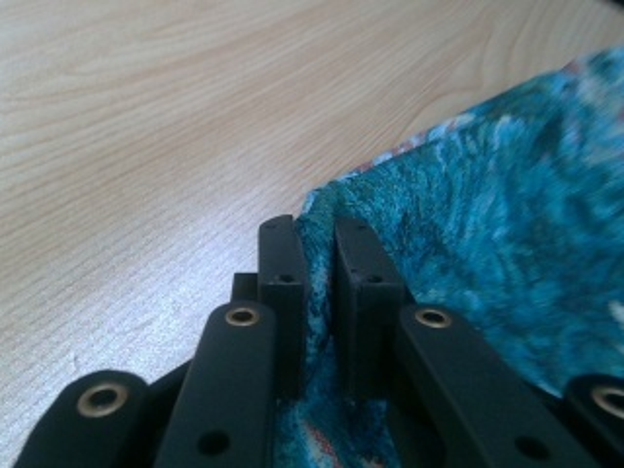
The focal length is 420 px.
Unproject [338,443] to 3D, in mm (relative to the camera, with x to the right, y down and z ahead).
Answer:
(5, 41, 83)

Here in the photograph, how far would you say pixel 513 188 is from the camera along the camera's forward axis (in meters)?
0.136

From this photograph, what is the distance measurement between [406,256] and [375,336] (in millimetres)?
37

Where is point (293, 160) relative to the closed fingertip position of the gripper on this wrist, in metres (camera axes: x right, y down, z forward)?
(-0.005, -0.033, 0.031)

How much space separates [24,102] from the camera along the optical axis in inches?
4.93

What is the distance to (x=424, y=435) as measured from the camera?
6.8cm

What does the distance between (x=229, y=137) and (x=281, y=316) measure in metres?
0.082

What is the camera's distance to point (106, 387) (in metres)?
0.057

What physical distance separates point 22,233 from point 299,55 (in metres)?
0.128

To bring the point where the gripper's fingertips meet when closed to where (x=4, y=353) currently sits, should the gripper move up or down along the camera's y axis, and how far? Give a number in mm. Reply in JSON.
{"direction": "down", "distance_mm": 19}

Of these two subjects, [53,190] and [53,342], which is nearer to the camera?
[53,342]

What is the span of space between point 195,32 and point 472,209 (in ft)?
0.418

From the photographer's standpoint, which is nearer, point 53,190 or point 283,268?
point 283,268

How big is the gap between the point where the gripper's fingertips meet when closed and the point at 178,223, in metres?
0.039

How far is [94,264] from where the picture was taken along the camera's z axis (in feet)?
0.344

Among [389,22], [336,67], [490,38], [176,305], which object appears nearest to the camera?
[176,305]

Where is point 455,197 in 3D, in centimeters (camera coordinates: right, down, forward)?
(4.0, -1.0, 12.4)

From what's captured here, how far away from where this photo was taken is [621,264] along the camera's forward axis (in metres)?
0.132

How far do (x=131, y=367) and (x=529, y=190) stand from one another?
4.96 inches

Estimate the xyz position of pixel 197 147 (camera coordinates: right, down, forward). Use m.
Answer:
(-0.038, -0.029, 0.136)

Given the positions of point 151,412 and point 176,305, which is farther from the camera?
point 176,305

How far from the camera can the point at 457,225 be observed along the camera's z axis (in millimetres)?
123

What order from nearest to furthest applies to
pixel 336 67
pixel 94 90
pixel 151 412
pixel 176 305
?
pixel 151 412 → pixel 176 305 → pixel 94 90 → pixel 336 67

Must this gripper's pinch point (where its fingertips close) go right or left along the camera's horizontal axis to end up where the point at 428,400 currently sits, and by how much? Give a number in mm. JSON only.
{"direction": "right", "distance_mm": 17}

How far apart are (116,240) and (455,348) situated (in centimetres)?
8.8

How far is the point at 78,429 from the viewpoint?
1.96 inches

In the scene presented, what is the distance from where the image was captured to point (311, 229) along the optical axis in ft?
0.345
